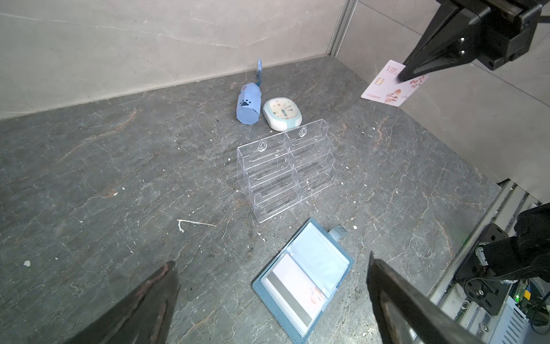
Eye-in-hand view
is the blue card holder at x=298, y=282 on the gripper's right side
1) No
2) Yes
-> 2
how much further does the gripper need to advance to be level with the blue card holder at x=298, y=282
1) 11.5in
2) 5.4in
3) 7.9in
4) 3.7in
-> 2
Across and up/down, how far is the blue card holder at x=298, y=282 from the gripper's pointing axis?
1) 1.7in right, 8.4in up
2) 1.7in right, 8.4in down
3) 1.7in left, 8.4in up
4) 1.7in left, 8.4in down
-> 2
